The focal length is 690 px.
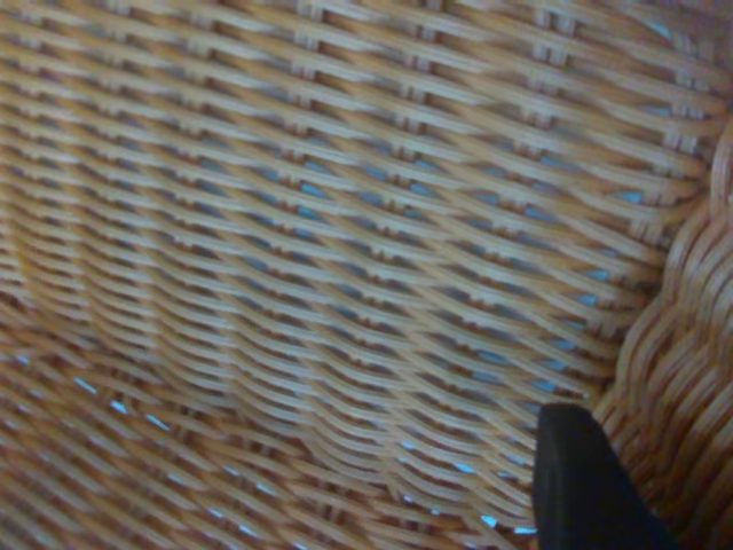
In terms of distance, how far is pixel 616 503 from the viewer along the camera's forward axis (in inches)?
3.61

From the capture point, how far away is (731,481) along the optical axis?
114mm

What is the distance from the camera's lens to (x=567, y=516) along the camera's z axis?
0.294ft

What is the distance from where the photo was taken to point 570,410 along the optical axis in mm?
119
